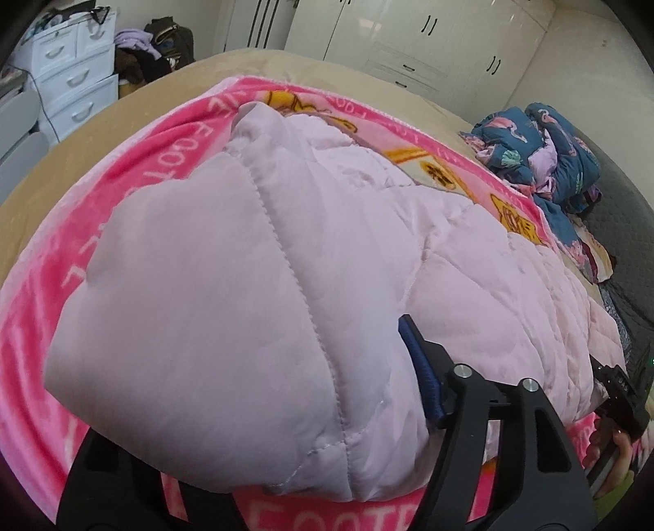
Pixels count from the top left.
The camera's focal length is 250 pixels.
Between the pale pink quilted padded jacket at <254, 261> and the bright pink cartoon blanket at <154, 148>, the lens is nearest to the pale pink quilted padded jacket.
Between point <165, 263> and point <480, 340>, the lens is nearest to point <165, 263>.
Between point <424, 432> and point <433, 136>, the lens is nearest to point <424, 432>.
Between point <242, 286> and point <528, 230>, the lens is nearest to point <242, 286>.
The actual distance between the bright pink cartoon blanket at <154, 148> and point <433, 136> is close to 82.2 cm.
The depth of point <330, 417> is 5.3 cm.
